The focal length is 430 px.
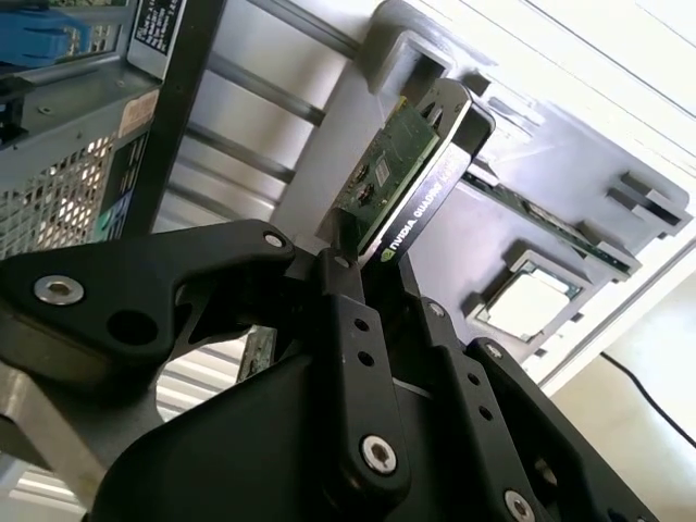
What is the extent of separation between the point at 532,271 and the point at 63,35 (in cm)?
25.5

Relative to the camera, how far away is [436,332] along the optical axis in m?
0.11

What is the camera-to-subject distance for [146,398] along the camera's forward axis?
0.07m

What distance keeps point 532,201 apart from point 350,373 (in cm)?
21.9

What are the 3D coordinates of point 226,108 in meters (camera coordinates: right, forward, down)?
(-0.066, 0.235, -0.083)

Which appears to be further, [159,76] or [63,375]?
[159,76]

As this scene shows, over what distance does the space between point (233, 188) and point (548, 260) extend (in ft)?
0.65

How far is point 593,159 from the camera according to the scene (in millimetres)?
242

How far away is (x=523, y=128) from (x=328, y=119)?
10.1 cm

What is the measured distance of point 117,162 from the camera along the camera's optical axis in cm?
20.0

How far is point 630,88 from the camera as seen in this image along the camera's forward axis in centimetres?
23.0

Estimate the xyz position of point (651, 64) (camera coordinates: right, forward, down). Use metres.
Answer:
(0.160, 0.224, -0.103)

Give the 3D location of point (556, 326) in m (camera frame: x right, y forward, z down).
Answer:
(0.150, 0.307, 0.048)

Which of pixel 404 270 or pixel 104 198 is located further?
pixel 104 198

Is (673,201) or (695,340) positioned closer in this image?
(673,201)

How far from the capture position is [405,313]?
0.407ft

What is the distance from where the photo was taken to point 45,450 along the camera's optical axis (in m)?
0.06

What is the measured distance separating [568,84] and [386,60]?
0.11 metres

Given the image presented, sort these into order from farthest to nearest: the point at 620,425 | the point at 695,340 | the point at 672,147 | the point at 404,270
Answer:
the point at 620,425, the point at 695,340, the point at 672,147, the point at 404,270

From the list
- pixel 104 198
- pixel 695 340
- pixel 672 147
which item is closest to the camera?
pixel 104 198

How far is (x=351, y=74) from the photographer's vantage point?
0.22 metres

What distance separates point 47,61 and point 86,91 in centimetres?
6.8

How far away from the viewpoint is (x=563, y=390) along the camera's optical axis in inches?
61.14
